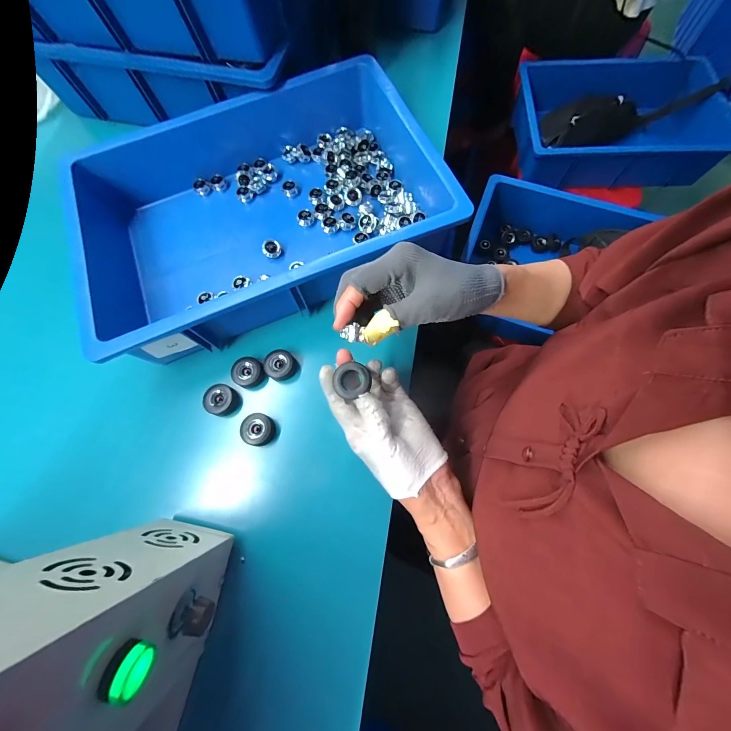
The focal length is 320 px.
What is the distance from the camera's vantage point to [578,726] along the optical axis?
184 mm

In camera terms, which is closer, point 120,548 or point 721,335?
point 721,335

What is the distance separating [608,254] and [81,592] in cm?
52.5

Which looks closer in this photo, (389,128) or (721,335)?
(721,335)

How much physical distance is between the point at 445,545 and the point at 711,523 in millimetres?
214

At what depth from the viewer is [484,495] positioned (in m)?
0.30

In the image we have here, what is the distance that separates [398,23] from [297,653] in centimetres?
97.0

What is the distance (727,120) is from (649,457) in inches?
42.67

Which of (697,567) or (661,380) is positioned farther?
(661,380)

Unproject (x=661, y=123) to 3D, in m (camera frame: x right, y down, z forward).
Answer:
(0.716, -0.586, 0.768)

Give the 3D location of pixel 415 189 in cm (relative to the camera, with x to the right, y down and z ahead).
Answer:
(7.1, -25.1, 45.1)

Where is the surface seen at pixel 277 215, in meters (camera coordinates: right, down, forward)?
(-0.133, -0.226, 0.478)

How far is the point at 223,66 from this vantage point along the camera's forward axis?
42.1 centimetres

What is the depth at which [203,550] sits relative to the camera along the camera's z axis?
28.6cm

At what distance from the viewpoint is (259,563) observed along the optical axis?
1.432ft

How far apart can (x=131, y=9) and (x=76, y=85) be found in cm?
18.0

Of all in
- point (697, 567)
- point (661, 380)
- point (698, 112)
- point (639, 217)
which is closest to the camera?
point (697, 567)

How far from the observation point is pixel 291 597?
0.42 m

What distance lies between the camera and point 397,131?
48.0cm

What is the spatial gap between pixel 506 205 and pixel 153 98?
25.60 inches

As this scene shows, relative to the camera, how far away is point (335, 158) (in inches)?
19.11

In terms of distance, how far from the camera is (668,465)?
18.2cm

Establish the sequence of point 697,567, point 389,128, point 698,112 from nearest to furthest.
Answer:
point 697,567 < point 389,128 < point 698,112
